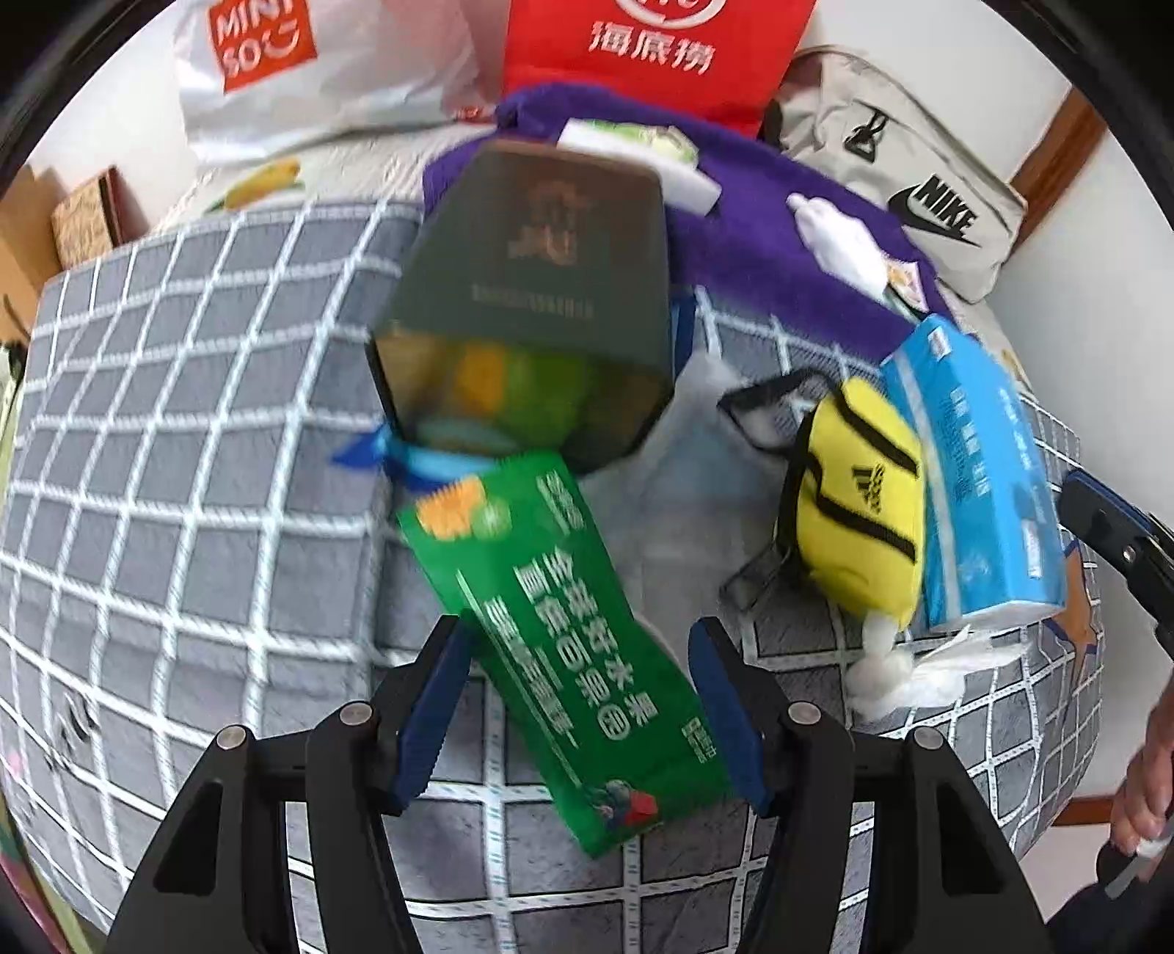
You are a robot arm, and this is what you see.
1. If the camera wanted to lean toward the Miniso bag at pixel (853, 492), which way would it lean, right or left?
right
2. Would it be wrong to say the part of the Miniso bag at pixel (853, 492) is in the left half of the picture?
yes
